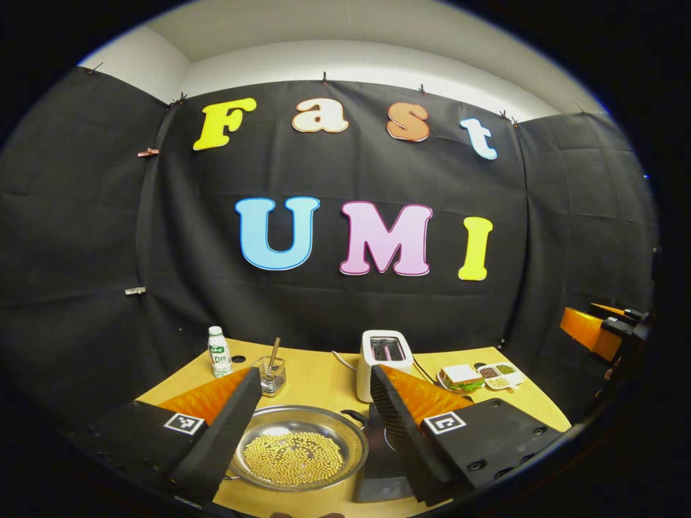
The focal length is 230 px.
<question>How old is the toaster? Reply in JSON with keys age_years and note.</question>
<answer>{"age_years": null, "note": "can't tell the toaster's age from a photo"}</answer>
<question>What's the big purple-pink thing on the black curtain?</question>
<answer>It's a cutout of the letter M.</answer>
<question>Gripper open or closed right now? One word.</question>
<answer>Open</answer>
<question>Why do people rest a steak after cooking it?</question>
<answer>So it keeps its juices.</answer>
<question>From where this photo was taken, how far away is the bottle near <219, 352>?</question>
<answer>About 0.536m from the camera.</answer>
